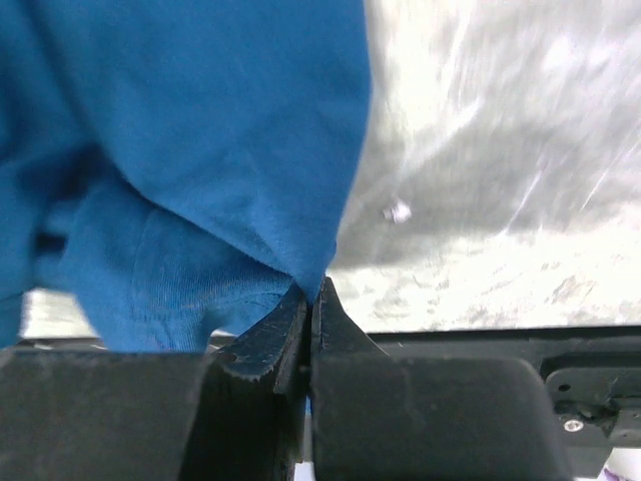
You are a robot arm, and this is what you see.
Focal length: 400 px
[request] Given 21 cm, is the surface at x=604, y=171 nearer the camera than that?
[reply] yes
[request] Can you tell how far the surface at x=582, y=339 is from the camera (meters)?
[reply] about 0.202 m
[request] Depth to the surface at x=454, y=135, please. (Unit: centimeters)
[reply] about 15.5 cm
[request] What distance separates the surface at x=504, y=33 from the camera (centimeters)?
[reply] about 13.4 cm
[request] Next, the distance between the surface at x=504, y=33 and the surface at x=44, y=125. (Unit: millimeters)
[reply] about 192 mm
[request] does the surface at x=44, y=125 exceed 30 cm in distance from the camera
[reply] no
